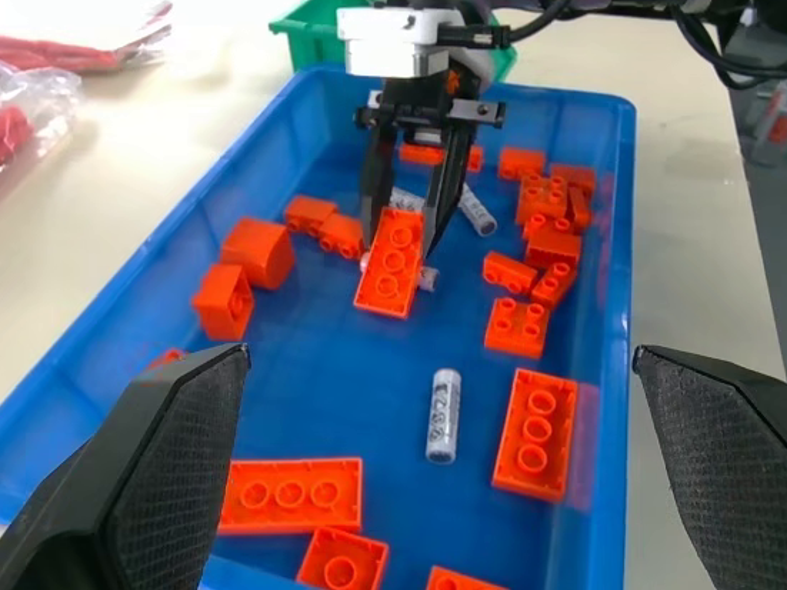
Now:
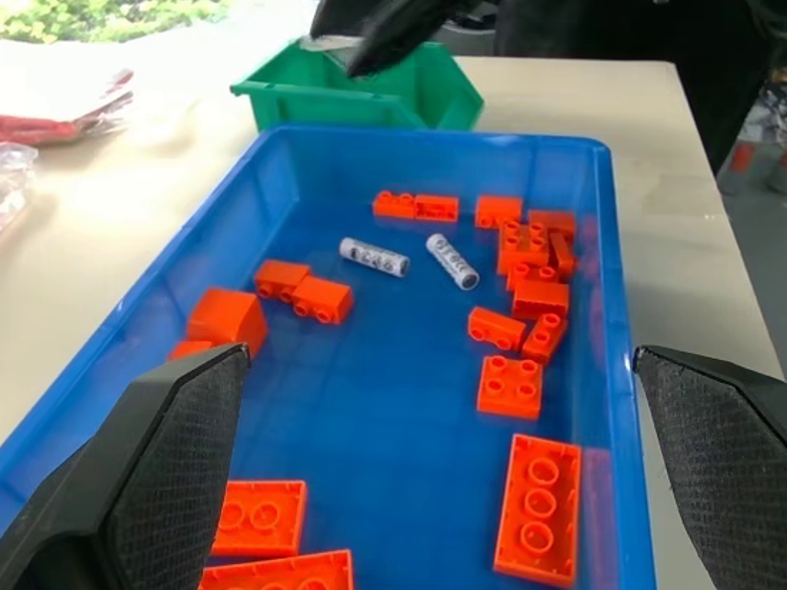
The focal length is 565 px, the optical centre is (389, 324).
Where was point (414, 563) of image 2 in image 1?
[416, 473]
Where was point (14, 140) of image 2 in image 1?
[59, 66]
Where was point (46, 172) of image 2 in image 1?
[88, 99]
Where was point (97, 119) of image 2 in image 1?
[137, 50]
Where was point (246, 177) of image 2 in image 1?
[280, 115]
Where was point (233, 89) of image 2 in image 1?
[272, 26]
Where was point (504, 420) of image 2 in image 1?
[509, 356]
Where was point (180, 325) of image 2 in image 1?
[214, 249]
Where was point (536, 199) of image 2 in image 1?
[559, 153]
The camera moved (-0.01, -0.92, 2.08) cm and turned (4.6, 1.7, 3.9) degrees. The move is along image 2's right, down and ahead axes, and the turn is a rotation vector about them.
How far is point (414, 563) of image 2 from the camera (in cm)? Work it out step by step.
Same point in image 1: (416, 473)
Lens distortion: small
With the camera's turn undone = (416, 473) rotated by (-4.6, -1.7, -3.9) degrees = (412, 521)
Disparity in y = 521 - 563 = -42 px
Pixels from centre = 521 - 324 = 197 px
Depth = (focal length * move down - pixels from centre * move ahead) / disparity = (565 * (-0.92) - 197 * 2.08) / (-42) = (-519.8 - 409.76) / (-42) = -929.56 / (-42) = 22.1 cm
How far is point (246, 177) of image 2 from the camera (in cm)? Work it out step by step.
Same point in image 1: (280, 115)
Lens distortion: small
With the camera's turn undone = (280, 115) rotated by (-4.6, -1.7, -3.9) degrees = (253, 172)
Disparity in x = 253 - 246 = 7 px, too small to triangulate
Estimated depth ≈ 34.4 cm
